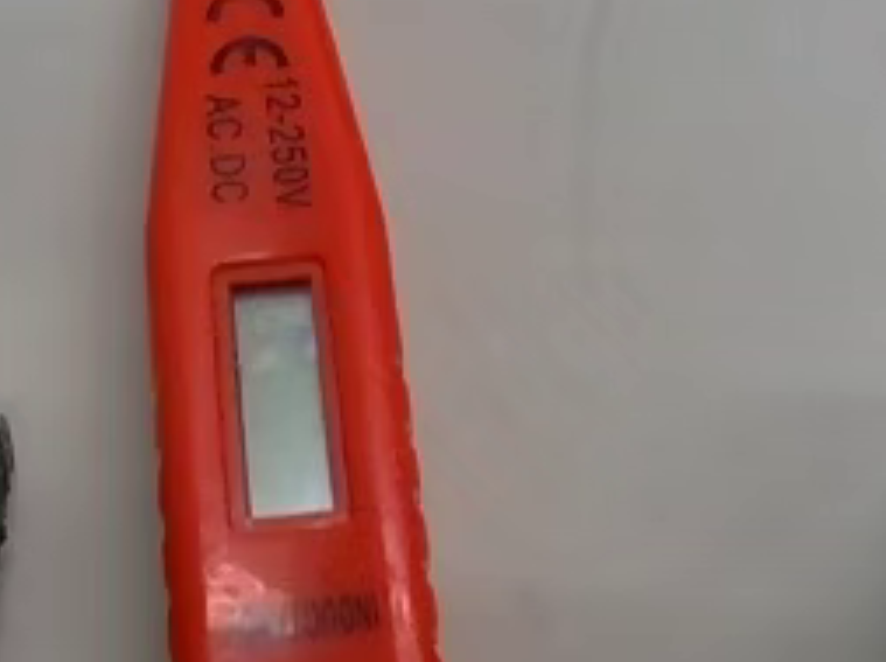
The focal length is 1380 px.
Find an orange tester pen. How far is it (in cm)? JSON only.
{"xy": [302, 586], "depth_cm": 8.8}
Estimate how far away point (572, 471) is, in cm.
10.4
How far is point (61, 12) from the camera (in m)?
0.11
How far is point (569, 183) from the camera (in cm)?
11.1
